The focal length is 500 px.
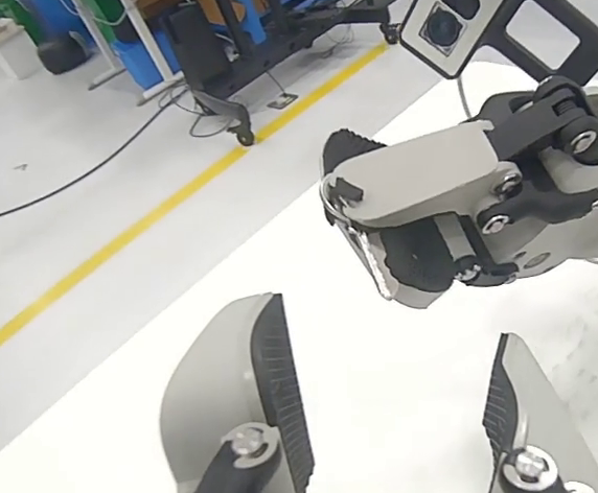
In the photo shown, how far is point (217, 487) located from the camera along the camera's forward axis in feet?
0.247

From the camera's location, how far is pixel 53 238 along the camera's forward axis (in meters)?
2.363

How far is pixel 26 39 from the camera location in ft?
15.394

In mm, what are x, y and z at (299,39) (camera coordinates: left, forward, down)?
(-16, 2724, -1009)

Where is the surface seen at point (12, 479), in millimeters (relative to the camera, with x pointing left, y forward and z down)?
(244, 434, 196)

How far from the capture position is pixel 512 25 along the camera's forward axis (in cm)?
231.6

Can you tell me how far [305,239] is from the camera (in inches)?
21.18

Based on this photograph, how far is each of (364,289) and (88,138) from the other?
2.994m

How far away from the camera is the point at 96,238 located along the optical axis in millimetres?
2236

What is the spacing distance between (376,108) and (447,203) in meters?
2.189

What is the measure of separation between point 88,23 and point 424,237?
4045mm

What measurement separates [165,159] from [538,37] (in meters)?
1.754

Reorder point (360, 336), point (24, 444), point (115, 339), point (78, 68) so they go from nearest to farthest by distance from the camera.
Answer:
1. point (360, 336)
2. point (24, 444)
3. point (115, 339)
4. point (78, 68)

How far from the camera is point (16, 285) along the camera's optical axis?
2.178 m

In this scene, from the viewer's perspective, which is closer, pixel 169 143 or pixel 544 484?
pixel 544 484

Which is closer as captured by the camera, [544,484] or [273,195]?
[544,484]

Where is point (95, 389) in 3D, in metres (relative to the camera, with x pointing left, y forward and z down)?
(0.187, 0.482, 0.131)

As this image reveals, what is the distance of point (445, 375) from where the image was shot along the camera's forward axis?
1.179 ft

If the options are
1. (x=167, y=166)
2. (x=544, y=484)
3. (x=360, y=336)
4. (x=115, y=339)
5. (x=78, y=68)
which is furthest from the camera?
(x=78, y=68)

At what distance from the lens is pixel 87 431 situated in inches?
17.51

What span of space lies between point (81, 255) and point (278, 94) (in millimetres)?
1197

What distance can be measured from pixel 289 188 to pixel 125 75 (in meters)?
2.217

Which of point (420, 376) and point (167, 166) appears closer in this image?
point (420, 376)
